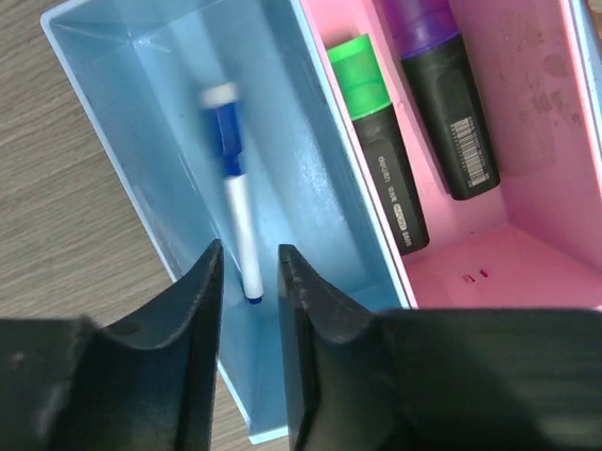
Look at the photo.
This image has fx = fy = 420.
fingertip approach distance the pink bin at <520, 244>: 2.4 cm.
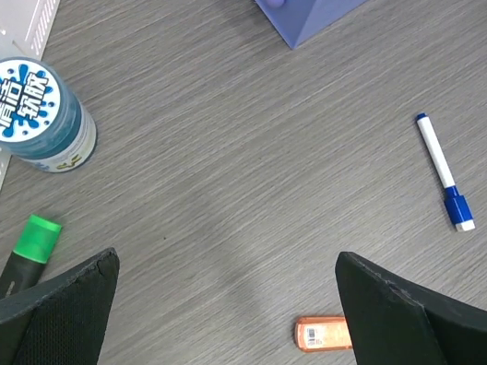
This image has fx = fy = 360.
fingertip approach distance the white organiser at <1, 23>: 19.2 cm.
